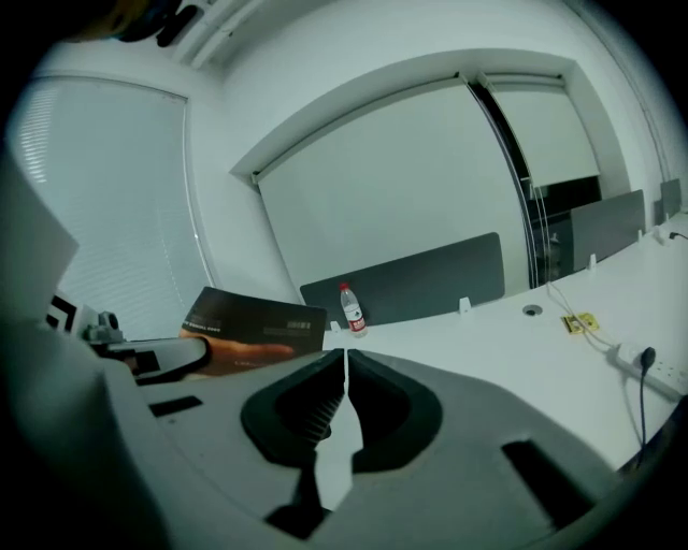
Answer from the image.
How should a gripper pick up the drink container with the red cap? Grip it gently around the middle so the thin plastic isn't crushed, and keep it level.
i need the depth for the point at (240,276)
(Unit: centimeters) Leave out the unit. 71.7
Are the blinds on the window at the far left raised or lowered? They are lowered, covering the window.
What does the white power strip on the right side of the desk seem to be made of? Hard plastic
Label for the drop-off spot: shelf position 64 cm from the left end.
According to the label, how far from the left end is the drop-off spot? 64 cm
